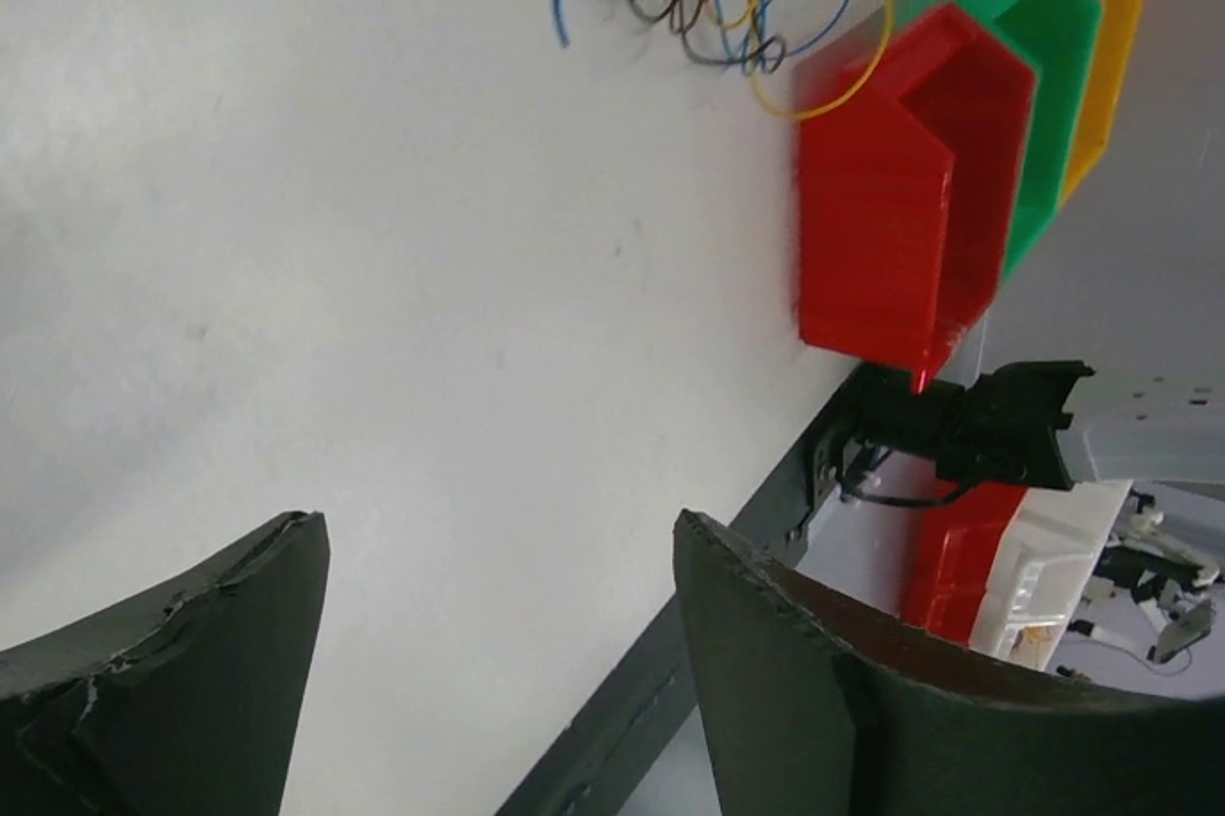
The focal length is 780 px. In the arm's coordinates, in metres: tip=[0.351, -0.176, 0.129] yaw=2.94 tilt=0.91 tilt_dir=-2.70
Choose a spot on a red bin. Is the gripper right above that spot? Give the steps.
Red bin: at (908, 170)
Where the gripper would land: (222, 396)
Error right in the image ≈ 0.334 m
Error up in the image ≈ 0.053 m
Image right, in the arm's axes = (cos(yaw), sin(yaw)) = (cos(2.94), sin(2.94)) = (-0.980, 0.200)
Image up, in the arm's axes = (-sin(yaw), cos(yaw)) = (-0.200, -0.980)
Move = error right * image right + error up * image up = 0.334 * (-0.980, 0.200) + 0.053 * (-0.200, -0.980) = (-0.338, 0.015) m
Target = tip + move = (0.351, -0.176) + (-0.338, 0.015) = (0.013, -0.161) m
Distance to move = sqrt((-0.338)^2 + 0.015^2) = 0.338 m
Lined up (within 0.02 m)? 0.338 >= 0.02, so no
